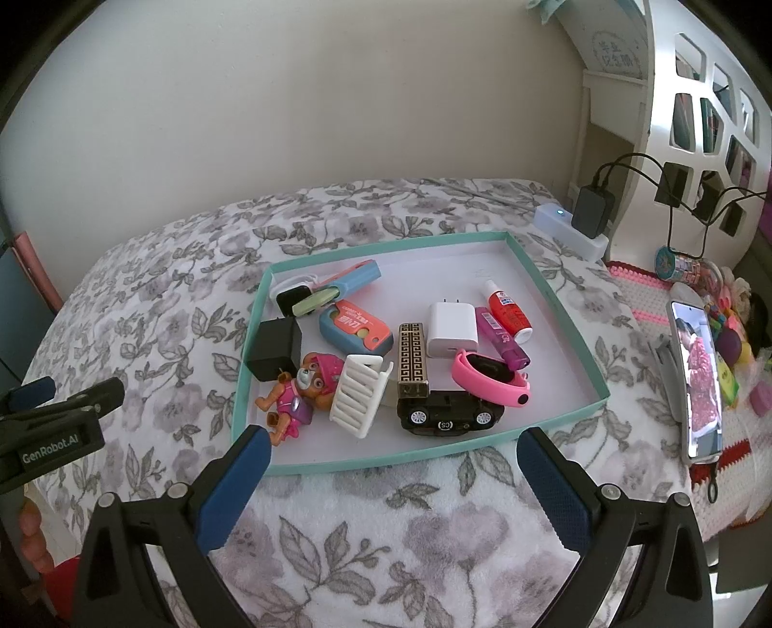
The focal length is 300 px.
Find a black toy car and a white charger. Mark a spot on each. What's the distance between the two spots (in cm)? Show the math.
Black toy car: at (449, 413), depth ~ 19.3 cm
White charger: at (451, 328), depth ~ 23.9 cm
Difference in the image plane ~ 6.0 cm
Depth difference = 23.9 - 19.3 = 4.6 cm
Distance = sqrt(difference in the image plane**2 + depth difference**2) = sqrt(6.0**2 + 4.6**2) = 7.6 cm
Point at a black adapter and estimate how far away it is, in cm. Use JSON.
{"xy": [589, 212], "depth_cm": 29.7}
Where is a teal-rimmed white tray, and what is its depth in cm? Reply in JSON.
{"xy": [565, 318], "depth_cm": 24.3}
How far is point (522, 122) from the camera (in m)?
0.435
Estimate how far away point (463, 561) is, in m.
0.153
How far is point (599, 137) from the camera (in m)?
0.375
